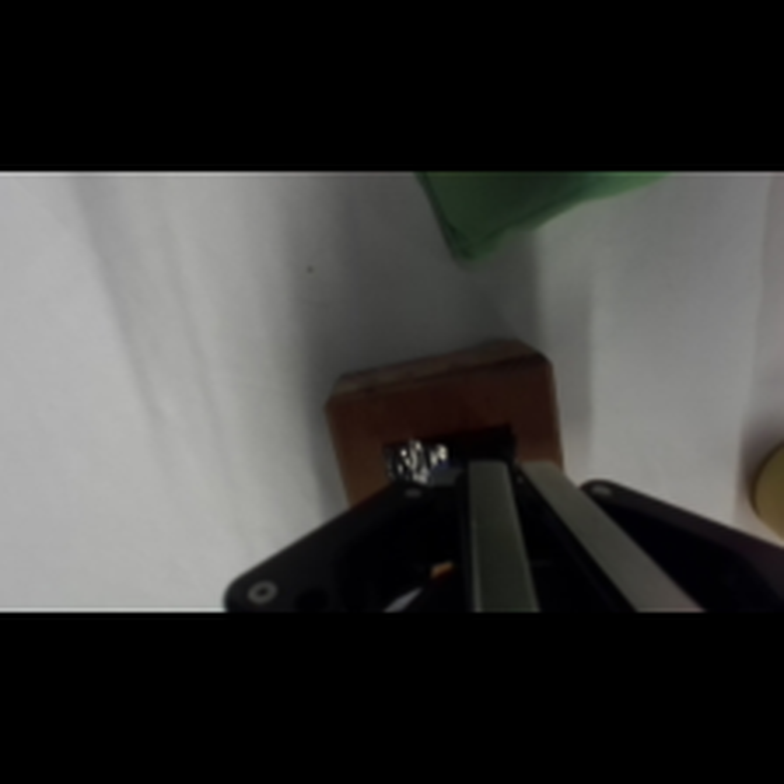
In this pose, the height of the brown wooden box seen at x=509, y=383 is 41 mm.
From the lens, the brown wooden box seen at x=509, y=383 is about 160 mm away.
